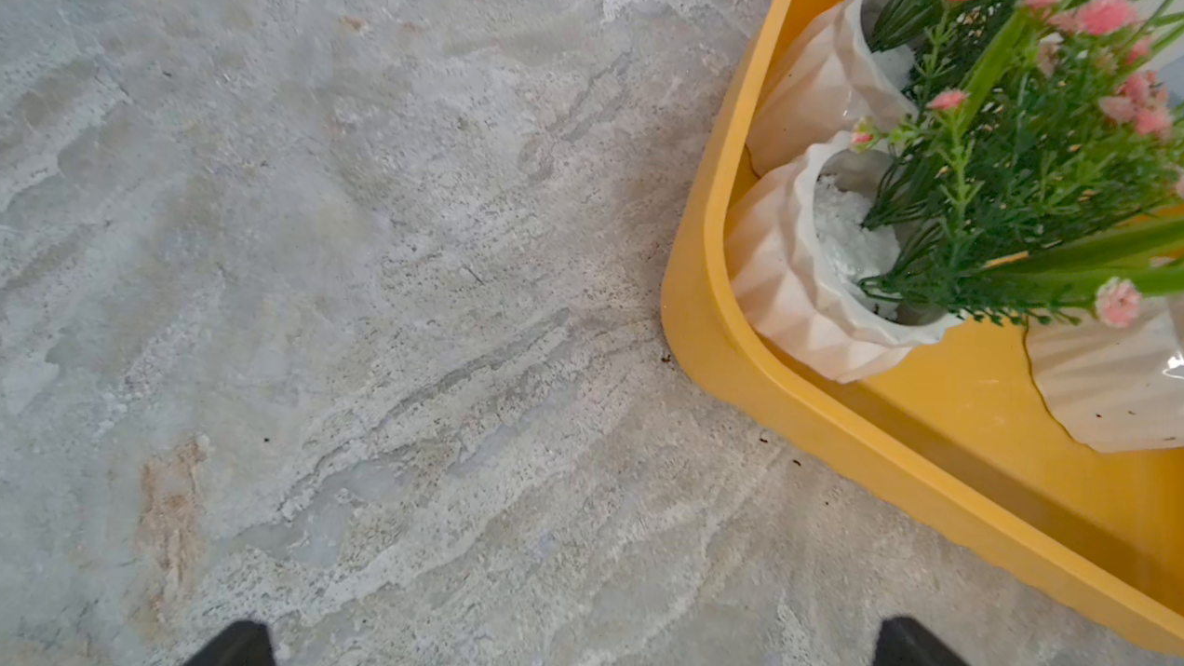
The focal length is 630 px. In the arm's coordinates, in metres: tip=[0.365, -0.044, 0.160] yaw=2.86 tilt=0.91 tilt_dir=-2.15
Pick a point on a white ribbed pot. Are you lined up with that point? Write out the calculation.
White ribbed pot: at (1144, 385)
Where the gripper would land if it went straight down: (433, 597)
Gap right in the picture ~ 0.332 m
Gap up in the picture ~ 0.086 m
Picture right, in the arm's axes = (cos(yaw), sin(yaw)) = (cos(2.86), sin(2.86)) = (-0.961, 0.278)
Picture up, in the arm's axes = (-sin(yaw), cos(yaw)) = (-0.278, -0.961)
Move = gap right * picture right + gap up * picture up = 0.332 * (-0.961, 0.278) + 0.086 * (-0.278, -0.961) = (-0.343, 0.010) m
Target = tip + move = (0.365, -0.044) + (-0.343, 0.010) = (0.022, -0.034) m
Length of the move = sqrt((-0.343)**2 + 0.010**2) = 0.343 m
Lined up (within 0.02 m)? 0.343 >= 0.02, so no
